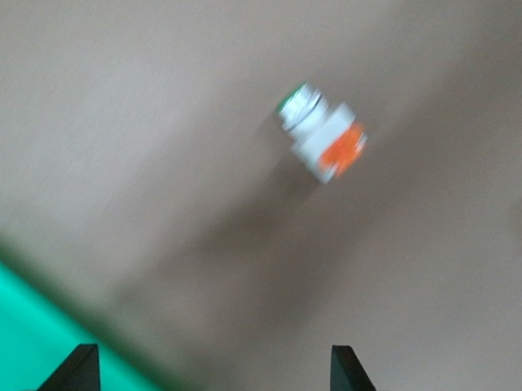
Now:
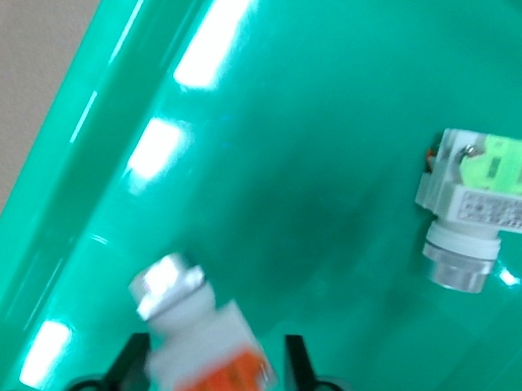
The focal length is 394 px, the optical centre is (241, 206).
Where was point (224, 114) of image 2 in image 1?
out of view
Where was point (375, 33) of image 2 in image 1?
[8, 347]
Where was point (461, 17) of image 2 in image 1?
[58, 347]
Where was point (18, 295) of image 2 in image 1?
out of view
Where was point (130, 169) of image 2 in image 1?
out of view
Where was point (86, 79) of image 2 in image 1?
out of view
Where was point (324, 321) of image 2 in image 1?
out of view
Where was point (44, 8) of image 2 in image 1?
out of view
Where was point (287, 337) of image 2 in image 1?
on the gripper
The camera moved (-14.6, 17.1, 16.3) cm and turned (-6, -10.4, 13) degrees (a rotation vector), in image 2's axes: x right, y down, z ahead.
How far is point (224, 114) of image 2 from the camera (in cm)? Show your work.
Same point in image 1: out of view, so can't triangulate
Depth by eye: about 16.4 cm
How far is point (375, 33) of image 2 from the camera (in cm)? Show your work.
Same point in image 1: (8, 347)
Lens distortion: small
With the camera's turn undone = (8, 347) rotated by (6, 10.4, -13) degrees = (130, 329)
Parallax in y = 329 - 33 = 296 px
Pixels from centre = 329 - 206 = 123 px
Depth = (focal length * move down - pixels from centre * move ahead) / parallax = (394 * 17.1 - 123 * 16.3) / 296 = (6737.4 - 2004.9) / 296 = 4732.5 / 296 = 16.0 cm
